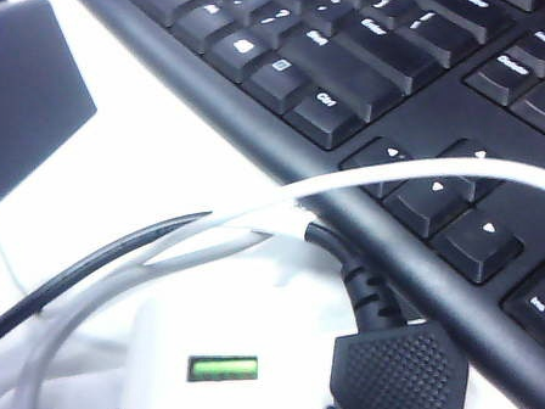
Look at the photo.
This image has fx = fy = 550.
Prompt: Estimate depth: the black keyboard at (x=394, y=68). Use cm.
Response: The depth is 19.7 centimeters.

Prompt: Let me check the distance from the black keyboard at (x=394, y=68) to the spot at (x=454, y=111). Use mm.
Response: 27 millimeters

